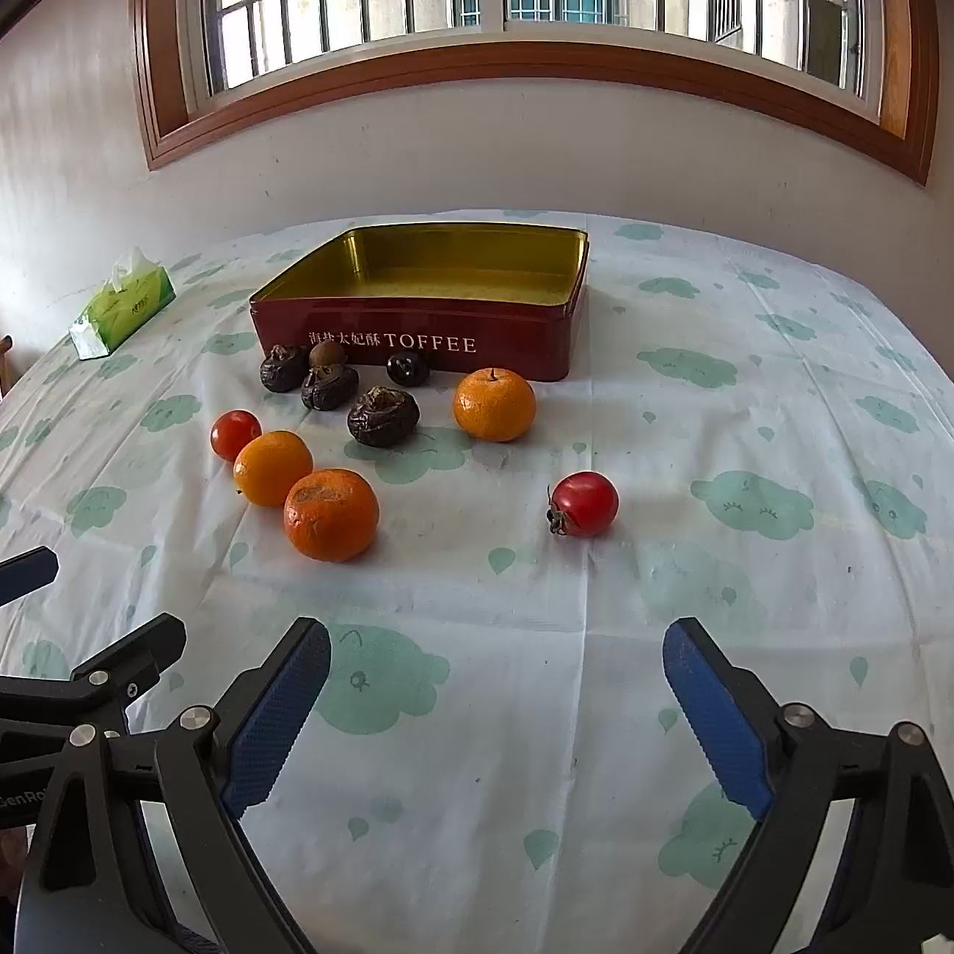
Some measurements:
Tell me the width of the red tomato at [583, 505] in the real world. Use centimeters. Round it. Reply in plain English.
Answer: The real-world width of the red tomato at [583, 505] is close to 3 cm.
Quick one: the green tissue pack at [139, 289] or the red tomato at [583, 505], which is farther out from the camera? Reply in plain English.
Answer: Checking the red tomato at [583, 505] against the green tissue pack at [139, 289], the farther from the camera turns out to be the green tissue pack.
